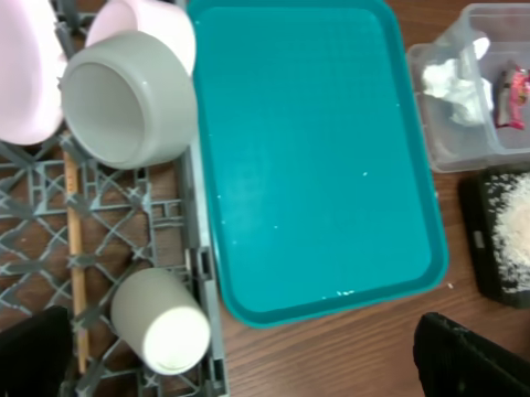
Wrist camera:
For the white cup near (159, 323), what's the left/right correction for the gripper, in millimeters?
It comes to 66 mm to the left.
